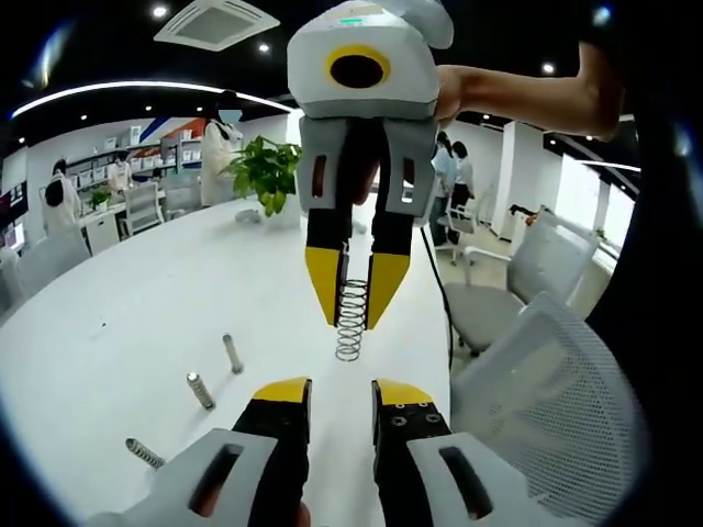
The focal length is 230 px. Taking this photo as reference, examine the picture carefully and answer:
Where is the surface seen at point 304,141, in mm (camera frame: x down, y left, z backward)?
(-80, 25, -123)

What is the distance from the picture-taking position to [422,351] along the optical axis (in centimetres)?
31.5

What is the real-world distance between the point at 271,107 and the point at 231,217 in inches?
231.31

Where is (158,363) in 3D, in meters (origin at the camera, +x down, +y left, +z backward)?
(0.130, 0.267, -0.233)

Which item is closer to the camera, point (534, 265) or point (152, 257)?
point (152, 257)

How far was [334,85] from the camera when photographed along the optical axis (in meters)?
0.08

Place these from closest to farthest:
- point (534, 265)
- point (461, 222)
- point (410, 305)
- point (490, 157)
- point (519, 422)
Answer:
point (519, 422)
point (410, 305)
point (534, 265)
point (461, 222)
point (490, 157)

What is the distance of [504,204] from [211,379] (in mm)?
5126

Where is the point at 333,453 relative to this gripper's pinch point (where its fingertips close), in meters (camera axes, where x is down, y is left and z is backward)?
(0.119, 0.015, -0.062)

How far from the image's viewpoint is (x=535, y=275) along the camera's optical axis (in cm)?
83.6

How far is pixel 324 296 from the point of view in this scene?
0.13 meters

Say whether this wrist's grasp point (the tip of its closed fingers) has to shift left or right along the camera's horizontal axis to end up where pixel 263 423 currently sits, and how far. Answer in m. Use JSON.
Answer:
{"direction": "left", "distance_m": 0.031}

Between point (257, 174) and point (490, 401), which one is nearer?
point (490, 401)

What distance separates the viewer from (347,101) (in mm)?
98

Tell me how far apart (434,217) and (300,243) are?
254.3 centimetres

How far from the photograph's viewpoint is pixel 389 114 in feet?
0.35

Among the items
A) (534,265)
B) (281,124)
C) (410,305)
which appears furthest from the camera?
(281,124)

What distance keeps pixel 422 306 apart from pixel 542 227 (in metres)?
1.02

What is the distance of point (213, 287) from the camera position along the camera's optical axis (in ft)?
1.41

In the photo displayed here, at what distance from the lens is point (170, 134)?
3.62 meters

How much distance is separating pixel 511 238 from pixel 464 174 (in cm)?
238.9

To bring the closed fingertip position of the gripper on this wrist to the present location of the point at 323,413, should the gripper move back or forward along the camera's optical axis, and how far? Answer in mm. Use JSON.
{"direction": "forward", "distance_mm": 106}

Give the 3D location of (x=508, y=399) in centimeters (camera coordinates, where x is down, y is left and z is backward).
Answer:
(14.3, -18.4, -18.7)

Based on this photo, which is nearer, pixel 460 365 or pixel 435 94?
pixel 435 94

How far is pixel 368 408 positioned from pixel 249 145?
83.1 centimetres

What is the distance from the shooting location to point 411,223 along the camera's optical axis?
120 mm

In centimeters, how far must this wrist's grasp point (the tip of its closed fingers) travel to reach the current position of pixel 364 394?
15.8
